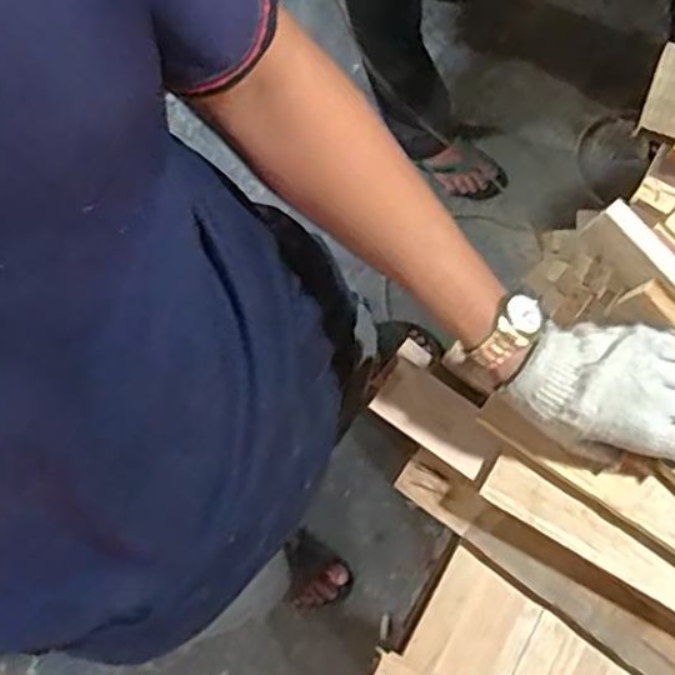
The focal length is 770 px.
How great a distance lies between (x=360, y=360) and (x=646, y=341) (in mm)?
260

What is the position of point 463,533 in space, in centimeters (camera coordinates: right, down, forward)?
(10.2, 15.6, 61.1)

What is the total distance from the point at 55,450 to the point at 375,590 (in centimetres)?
105.7

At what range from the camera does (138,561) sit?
0.402 meters

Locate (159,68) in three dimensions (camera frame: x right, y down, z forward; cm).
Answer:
(-7.6, -11.8, 34.2)

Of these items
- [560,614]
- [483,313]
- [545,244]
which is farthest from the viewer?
[545,244]

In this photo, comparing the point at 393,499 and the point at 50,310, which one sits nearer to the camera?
the point at 50,310

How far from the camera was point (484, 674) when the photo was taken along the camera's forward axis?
0.591 meters

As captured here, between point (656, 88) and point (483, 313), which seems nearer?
point (483, 313)

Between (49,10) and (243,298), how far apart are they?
18.7cm

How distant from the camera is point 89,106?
1.018ft

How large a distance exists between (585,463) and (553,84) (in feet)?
3.776

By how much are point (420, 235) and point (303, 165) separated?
0.084m

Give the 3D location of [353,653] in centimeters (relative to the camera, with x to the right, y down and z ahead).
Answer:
(3.0, 50.6, 125.3)

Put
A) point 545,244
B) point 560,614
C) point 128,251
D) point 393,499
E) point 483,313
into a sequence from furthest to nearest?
1. point 393,499
2. point 545,244
3. point 560,614
4. point 483,313
5. point 128,251

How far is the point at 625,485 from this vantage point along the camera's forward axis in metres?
0.538

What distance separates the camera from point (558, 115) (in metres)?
1.474

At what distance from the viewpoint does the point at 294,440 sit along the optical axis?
535 mm

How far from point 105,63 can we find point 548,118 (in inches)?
50.98

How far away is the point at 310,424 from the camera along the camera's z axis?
1.849ft

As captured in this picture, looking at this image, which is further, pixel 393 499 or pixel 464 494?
pixel 393 499

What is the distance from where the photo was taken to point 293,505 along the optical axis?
0.563 meters

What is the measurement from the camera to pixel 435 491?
24.18 inches
